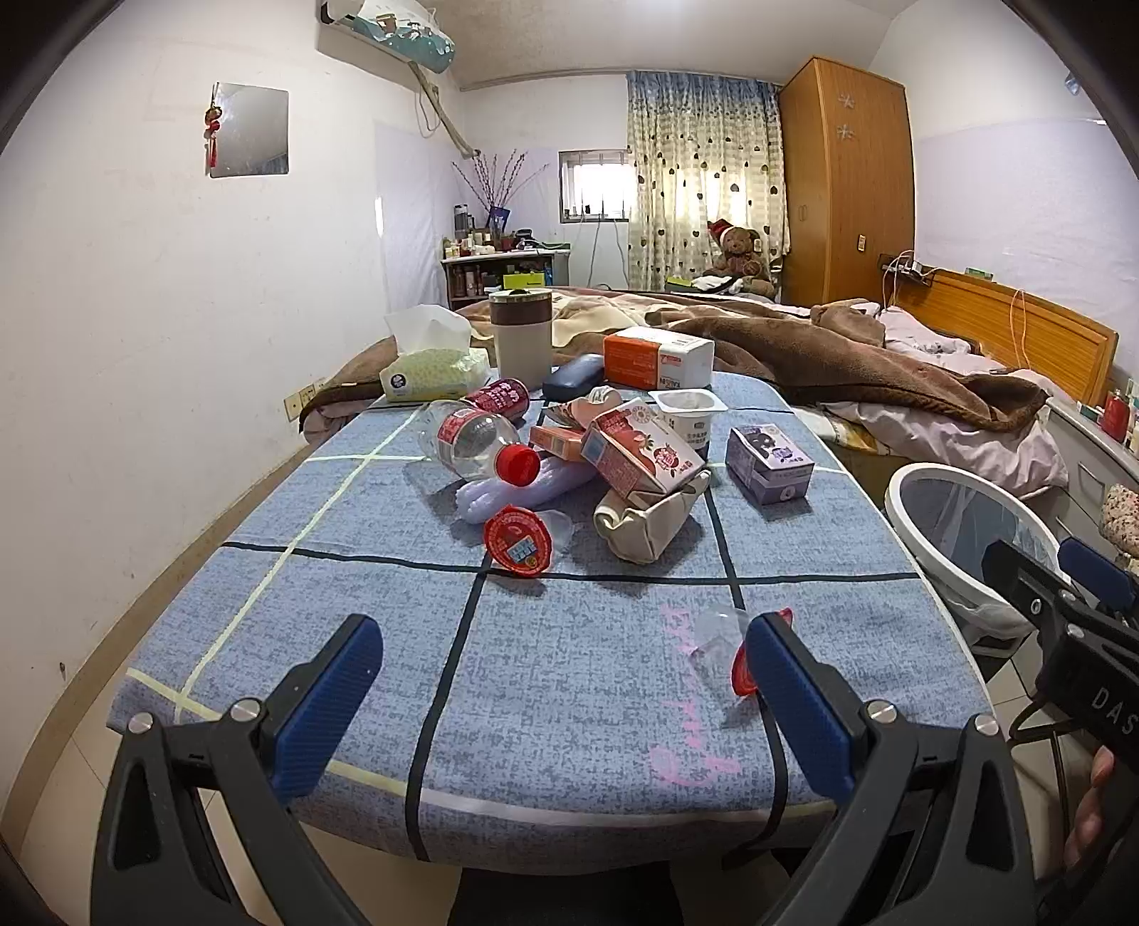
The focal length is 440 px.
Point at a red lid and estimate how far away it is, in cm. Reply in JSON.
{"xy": [516, 464], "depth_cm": 30.7}
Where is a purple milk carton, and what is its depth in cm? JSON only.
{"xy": [769, 464], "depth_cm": 32.1}
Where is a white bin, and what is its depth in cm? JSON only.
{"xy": [935, 528], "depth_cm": 37.9}
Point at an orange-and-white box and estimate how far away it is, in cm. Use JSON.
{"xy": [646, 358], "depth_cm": 54.5}
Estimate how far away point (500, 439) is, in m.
0.34
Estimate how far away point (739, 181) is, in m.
2.11
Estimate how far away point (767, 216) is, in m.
2.15
